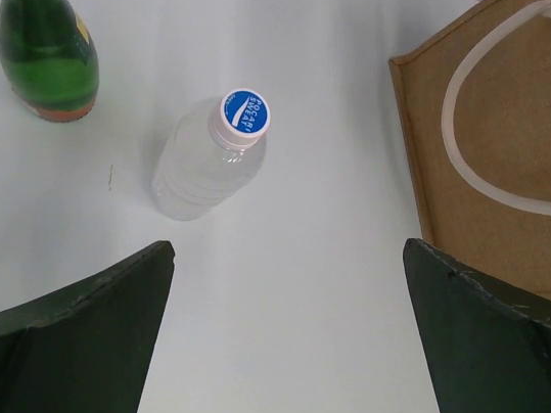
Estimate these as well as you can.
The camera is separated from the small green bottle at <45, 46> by 266 millimetres.
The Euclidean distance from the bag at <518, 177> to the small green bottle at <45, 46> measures 405 millimetres.
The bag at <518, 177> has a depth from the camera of 368 millimetres.
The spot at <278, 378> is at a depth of 410 millimetres.
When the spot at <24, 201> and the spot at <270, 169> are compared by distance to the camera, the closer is the spot at <24, 201>.
